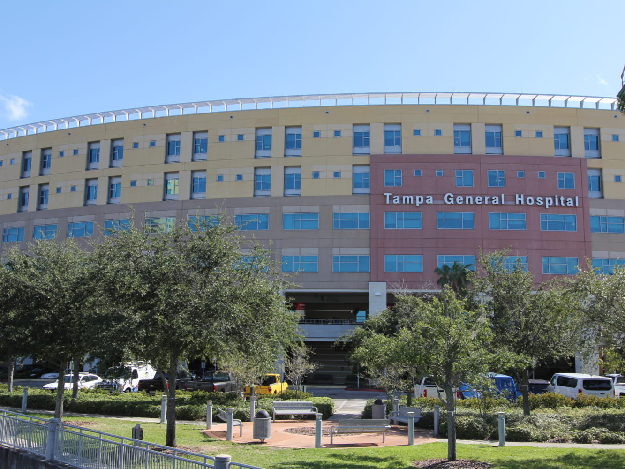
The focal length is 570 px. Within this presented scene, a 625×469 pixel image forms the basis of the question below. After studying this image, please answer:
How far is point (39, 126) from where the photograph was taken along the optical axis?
5925cm

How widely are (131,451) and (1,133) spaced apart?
61116 millimetres

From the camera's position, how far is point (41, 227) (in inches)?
2230

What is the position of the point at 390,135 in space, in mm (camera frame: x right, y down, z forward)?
(6914, -8767, 50444)

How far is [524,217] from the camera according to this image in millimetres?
47846

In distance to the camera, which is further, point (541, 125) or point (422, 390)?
point (541, 125)

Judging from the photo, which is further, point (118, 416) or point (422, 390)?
point (422, 390)

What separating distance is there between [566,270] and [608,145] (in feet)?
39.5

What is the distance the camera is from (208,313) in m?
15.2

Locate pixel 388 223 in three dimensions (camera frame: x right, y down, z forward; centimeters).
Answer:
(653, -91, 4879)

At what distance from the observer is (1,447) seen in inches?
588

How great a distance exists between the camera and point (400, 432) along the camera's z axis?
65.5 feet

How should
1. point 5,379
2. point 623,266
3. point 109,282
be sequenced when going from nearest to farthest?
point 109,282, point 623,266, point 5,379

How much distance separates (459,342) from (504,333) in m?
8.06

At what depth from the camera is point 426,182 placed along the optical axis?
1919 inches

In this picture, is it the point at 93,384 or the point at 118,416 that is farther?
the point at 93,384

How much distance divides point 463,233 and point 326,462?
36.4 metres

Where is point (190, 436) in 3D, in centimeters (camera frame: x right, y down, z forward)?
(-395, 651, 1829)

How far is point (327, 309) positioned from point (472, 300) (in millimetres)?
37288

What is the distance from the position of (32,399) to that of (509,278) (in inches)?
862

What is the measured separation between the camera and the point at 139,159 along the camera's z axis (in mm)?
53881

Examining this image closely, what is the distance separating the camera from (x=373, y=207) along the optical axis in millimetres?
49060

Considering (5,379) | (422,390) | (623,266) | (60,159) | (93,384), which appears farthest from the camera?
(60,159)
